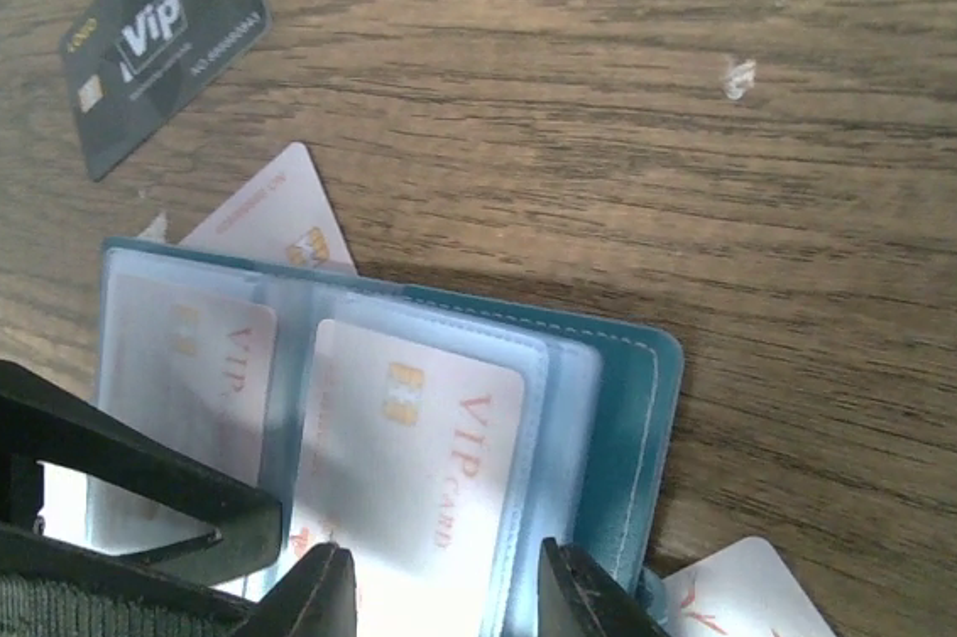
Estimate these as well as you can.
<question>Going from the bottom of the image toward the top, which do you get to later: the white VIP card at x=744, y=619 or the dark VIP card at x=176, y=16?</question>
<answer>the dark VIP card</answer>
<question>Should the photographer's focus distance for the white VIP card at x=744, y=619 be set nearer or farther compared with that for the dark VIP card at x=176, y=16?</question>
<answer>nearer</answer>
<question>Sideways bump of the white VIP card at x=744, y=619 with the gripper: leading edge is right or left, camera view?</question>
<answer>right</answer>
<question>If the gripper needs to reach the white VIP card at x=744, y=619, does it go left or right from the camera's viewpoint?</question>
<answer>right</answer>
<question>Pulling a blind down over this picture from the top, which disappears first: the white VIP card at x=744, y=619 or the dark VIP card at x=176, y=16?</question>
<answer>the dark VIP card</answer>
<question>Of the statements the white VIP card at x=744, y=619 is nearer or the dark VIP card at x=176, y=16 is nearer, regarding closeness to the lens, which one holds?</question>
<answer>the white VIP card is nearer</answer>
